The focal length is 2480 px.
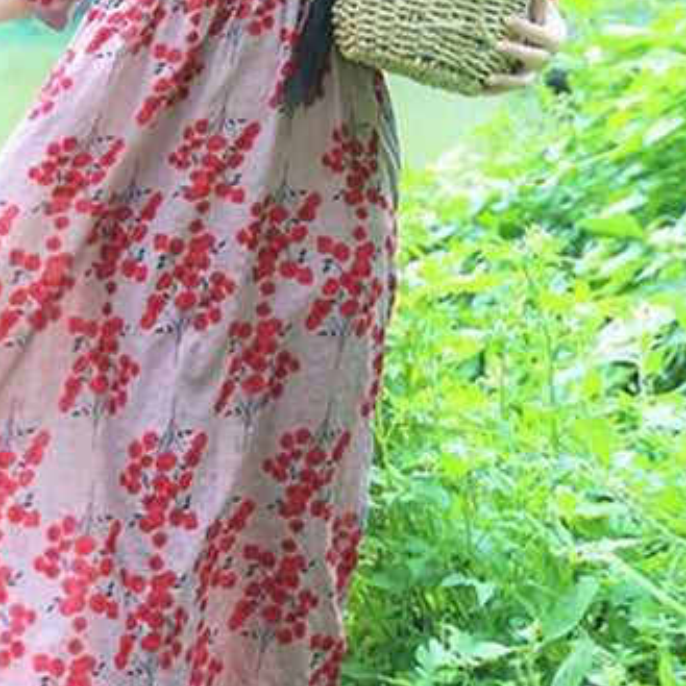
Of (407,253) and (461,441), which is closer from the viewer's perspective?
(461,441)

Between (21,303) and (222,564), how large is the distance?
9.6 inches

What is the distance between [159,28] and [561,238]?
1170 mm

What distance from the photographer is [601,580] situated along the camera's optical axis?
201cm

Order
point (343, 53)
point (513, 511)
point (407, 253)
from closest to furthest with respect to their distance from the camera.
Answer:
point (343, 53)
point (513, 511)
point (407, 253)

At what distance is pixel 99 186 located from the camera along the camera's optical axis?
1789 mm

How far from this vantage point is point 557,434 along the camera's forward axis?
82.1 inches

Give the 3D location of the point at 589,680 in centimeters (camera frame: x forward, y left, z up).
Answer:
(201, -20, -27)

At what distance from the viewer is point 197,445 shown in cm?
179

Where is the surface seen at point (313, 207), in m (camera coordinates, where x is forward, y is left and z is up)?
(1.81, 0.02, 0.10)

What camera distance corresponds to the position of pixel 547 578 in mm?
2057

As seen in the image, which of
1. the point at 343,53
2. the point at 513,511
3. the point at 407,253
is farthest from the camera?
the point at 407,253

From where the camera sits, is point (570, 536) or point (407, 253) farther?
point (407, 253)

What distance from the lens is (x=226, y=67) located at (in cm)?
179

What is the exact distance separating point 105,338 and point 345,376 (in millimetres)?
182

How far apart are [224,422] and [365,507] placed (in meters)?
0.17

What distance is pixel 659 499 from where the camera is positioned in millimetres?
1962

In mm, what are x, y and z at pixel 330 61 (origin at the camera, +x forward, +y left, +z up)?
(1788, 9, 203)

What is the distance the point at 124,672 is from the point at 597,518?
0.51m

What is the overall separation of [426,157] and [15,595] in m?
1.68

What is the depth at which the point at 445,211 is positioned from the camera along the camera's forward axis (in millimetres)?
2915

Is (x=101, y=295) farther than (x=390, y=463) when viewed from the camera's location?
No

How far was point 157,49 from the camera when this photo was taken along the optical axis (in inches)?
70.4
